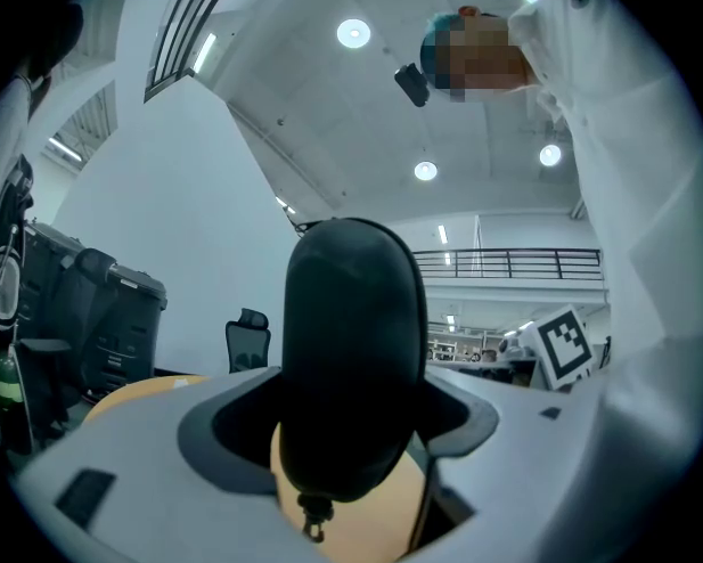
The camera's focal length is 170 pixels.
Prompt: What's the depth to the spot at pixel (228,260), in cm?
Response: 172.2 centimetres

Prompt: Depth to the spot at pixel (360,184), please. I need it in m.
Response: 4.659 metres

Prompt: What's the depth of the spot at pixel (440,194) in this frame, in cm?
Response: 400.5 centimetres

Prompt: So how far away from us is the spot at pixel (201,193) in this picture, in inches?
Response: 54.5 inches

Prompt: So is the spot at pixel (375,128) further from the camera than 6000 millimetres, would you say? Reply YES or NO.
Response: NO

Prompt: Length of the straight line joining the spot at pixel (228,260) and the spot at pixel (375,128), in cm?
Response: 401.2 centimetres

